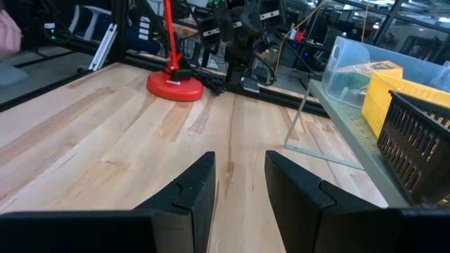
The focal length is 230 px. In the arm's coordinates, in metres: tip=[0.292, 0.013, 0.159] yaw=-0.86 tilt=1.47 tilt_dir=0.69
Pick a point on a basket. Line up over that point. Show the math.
Basket: at (413, 143)
Spot straight below the gripper: below the image
Error right in the image ≈ 0.130 m
Error up in the image ≈ 0.053 m
Image right, in the arm's axes = (cos(yaw), sin(yaw)) = (cos(-0.86), sin(-0.86)) = (0.652, -0.758)
Image up, in the arm's axes = (-sin(yaw), cos(yaw)) = (0.758, 0.652)
Move = error right * image right + error up * image up = 0.130 * (0.652, -0.758) + 0.053 * (0.758, 0.652) = (0.125, -0.064) m
Goal = tip + move = (0.292, 0.013) + (0.125, -0.064) = (0.417, -0.051) m
Distance to move = sqrt(0.125^2 + (-0.064)^2) = 0.140 m
Lined up already (within 0.02 m)? 0.140 >= 0.02, so no
